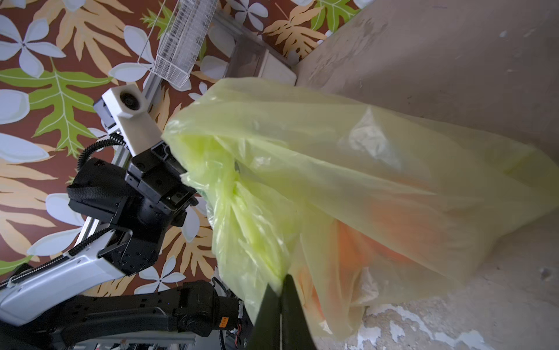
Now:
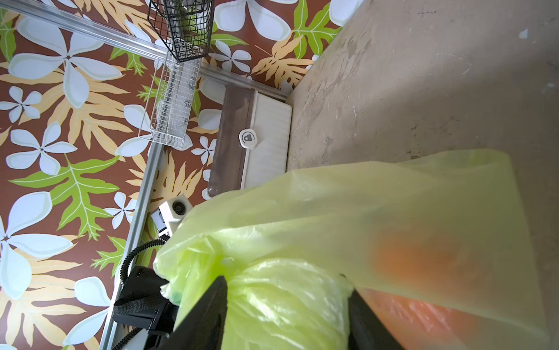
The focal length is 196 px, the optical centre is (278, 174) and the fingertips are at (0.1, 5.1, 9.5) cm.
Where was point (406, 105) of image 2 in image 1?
[406, 80]
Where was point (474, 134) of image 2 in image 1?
[453, 102]
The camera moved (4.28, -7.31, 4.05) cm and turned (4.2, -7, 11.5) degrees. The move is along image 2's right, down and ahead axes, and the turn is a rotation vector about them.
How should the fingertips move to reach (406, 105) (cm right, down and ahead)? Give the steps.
Same point in image 1: (406, 80)
Lens distortion: small
Without the rotation = (406, 80) rotated by (-4.2, 7, -11.5) degrees = (415, 63)
Disparity in y = 63 - 105 = -42 px
Pixels from centre = 63 - 174 = -111 px
Depth = (focal length · move down - pixels from centre · move ahead) / disparity = (196 · (-7.31) - (-111) · 4.05) / (-42) = (-1432.76 - (-449.55)) / (-42) = -983.21 / (-42) = 23.4 cm
Right of the camera ≈ 15.4 cm
Down from the camera ≈ -7.6 cm
From the fingertips = (right, down, depth) - fingertips = (15.4, -7.6, 23.4) - (0.1, 5.1, 9.5) = (15.3, -12.7, 13.9) cm
Would the fingertips close on that exact spot? no
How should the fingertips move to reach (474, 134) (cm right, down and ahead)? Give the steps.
Same point in image 1: (453, 102)
Lens distortion: small
Without the rotation = (453, 102) rotated by (-4.2, 7, -11.5) degrees = (475, 72)
Disparity in y = 72 - 134 = -62 px
Pixels from centre = 72 - 174 = -102 px
Depth = (focal length · move down - pixels from centre · move ahead) / disparity = (196 · (-7.31) - (-102) · 4.05) / (-62) = (-1432.76 - (-413.1)) / (-62) = -1019.66 / (-62) = 16.4 cm
Right of the camera ≈ 16.5 cm
Down from the camera ≈ -3.2 cm
From the fingertips = (right, down, depth) - fingertips = (16.5, -3.2, 16.4) - (0.1, 5.1, 9.5) = (16.4, -8.3, 6.9) cm
Would the fingertips close on that exact spot? no
